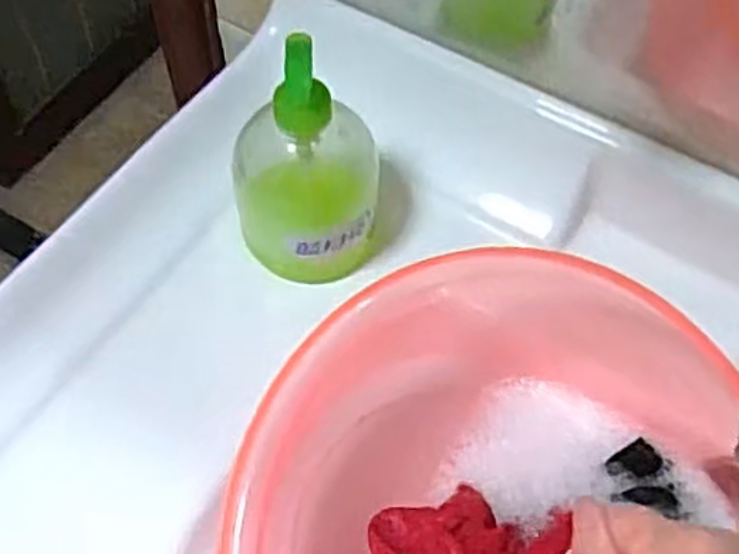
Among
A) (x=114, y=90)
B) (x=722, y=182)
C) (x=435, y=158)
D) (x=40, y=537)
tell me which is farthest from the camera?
(x=114, y=90)

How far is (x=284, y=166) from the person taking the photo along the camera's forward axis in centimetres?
56.0

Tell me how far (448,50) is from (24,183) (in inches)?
48.27

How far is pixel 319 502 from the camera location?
1.707 feet

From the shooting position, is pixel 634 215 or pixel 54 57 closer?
pixel 634 215

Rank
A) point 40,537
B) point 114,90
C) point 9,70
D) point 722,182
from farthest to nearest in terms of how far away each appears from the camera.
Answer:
point 114,90 → point 9,70 → point 722,182 → point 40,537

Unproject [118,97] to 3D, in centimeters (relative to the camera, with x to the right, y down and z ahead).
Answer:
(-45.2, -32.4, 167.8)

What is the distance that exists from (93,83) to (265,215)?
118.7cm

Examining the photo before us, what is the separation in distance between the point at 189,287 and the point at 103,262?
0.053 metres

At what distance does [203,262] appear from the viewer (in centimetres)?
57.5

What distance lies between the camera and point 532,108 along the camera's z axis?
1.930ft

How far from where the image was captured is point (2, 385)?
517 millimetres

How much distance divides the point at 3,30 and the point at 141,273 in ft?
3.490

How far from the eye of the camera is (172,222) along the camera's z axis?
22.59 inches

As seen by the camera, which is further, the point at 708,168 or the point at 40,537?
the point at 708,168

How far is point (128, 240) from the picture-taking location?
22.19 inches

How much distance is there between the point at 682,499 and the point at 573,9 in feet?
1.272

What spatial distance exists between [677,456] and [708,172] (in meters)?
0.170

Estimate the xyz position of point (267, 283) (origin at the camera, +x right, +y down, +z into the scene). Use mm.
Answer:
(-64, 4, 588)

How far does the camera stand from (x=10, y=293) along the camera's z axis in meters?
0.534

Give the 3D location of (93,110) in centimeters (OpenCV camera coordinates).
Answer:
(-49.2, -29.7, 165.8)

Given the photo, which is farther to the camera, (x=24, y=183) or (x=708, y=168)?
(x=24, y=183)

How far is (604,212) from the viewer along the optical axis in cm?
59.2
